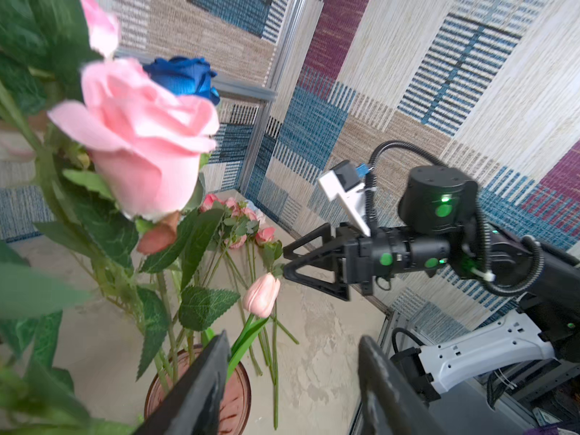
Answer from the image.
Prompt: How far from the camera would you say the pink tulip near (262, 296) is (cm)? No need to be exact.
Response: 26 cm

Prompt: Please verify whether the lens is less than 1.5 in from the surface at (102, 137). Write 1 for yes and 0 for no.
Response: 0

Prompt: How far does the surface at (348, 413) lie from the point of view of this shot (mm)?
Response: 502 mm

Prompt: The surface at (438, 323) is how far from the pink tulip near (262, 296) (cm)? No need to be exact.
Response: 72 cm

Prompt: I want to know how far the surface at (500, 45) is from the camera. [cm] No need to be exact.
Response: 51 cm

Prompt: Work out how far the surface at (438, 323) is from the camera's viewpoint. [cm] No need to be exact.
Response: 74 cm

